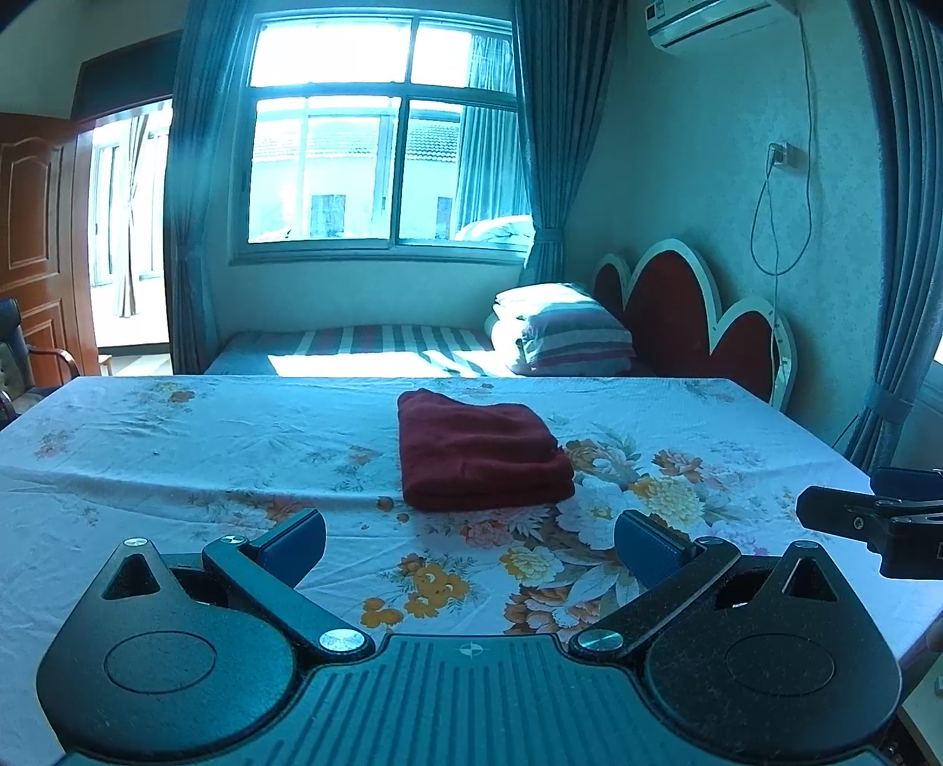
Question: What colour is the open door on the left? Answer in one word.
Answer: Brown

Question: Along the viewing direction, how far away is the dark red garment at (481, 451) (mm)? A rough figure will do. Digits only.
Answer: 589

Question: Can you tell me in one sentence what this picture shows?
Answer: A black two-fingered gripper faces a folded dark red cloth on a flower-patterned sheet, in a bedroom with a curtained window, a striped bed and an open door.

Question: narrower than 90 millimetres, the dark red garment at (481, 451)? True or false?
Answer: False

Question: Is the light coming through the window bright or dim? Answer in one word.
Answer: Bright

